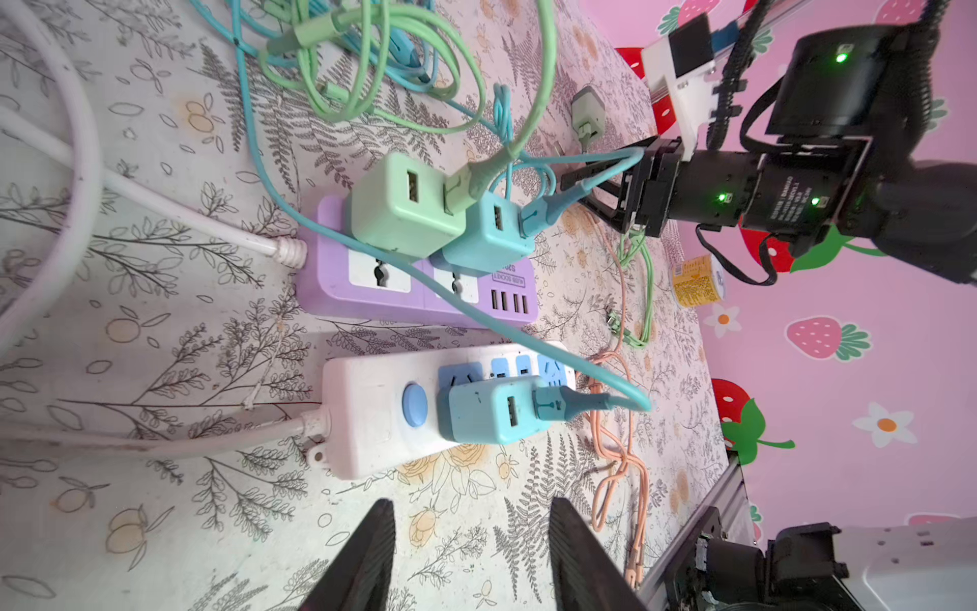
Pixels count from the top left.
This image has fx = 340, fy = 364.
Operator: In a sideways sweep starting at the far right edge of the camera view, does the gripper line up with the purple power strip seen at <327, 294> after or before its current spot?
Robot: after
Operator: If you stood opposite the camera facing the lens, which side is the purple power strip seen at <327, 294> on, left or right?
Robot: right
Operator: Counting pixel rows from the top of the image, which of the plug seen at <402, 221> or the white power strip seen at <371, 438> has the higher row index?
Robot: the white power strip
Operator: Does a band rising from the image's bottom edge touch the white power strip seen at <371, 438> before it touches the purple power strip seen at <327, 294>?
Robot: yes
